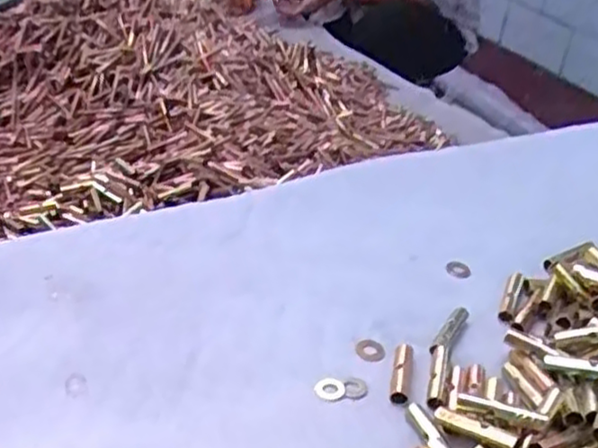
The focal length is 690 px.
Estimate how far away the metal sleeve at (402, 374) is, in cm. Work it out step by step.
Opposite edges: (405, 343), (397, 404)
Real size ≈ 3.4 cm
Size in the image = √((405 - 397)² + (404 - 343)²) = 62 px
Distance = focal length × real size / size in the image = 690 × 3.4 / 62 = 37.8 cm
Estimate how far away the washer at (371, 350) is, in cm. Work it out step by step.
Opposite edges: (355, 350), (384, 350)
Real size ≈ 1.7 cm
Size in the image = 384 - 355 = 29 px
Distance = focal length × real size / size in the image = 690 × 1.7 / 29 = 40.4 cm
